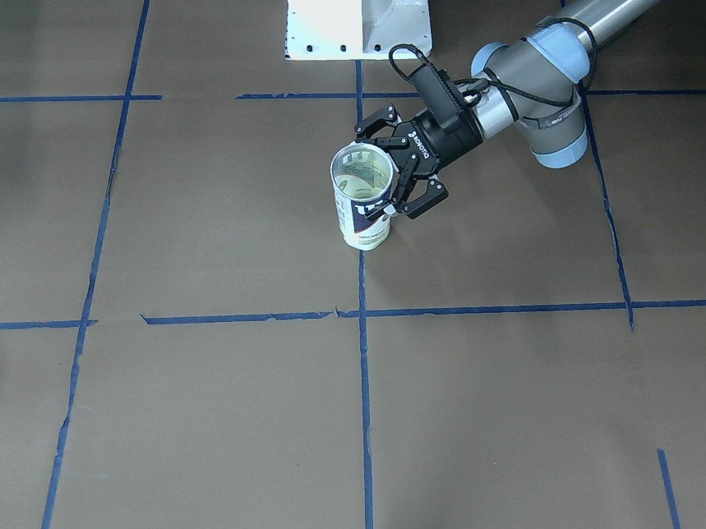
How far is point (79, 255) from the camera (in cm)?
85.0
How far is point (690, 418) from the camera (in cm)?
79.0
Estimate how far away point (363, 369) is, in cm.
80.2
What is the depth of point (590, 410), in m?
0.79
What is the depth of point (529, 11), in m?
1.09
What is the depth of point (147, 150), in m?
0.93
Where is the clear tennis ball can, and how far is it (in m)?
(360, 170), 0.752 m
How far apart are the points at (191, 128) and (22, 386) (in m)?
0.46
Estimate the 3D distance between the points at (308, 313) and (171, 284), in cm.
21.0
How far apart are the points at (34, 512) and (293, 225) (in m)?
0.50
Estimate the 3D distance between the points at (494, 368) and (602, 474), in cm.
19.5
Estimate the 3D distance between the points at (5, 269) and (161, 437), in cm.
35.7
